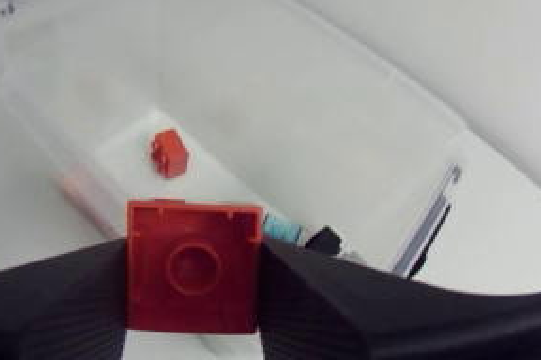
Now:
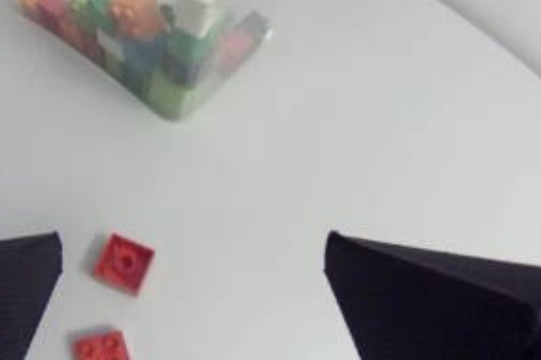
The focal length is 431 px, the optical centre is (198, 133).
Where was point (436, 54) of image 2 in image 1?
[507, 245]
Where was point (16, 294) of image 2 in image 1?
on the gripper
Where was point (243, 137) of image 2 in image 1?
out of view
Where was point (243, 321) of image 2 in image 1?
out of view
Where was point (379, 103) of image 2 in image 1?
hidden
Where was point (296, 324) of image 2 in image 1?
out of view
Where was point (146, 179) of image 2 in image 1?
out of view
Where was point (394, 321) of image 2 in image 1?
on the gripper
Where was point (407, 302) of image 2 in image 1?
on the gripper
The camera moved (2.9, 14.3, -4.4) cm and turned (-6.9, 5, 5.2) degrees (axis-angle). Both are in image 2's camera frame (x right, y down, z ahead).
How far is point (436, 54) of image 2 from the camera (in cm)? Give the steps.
Same point in image 1: (507, 245)
Lens distortion: too large to triangulate
Estimated depth ≈ 46.2 cm
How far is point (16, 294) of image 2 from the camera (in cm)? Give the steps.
Same point in image 1: it moves with the camera, so can't triangulate
Estimated depth ≈ 8.8 cm
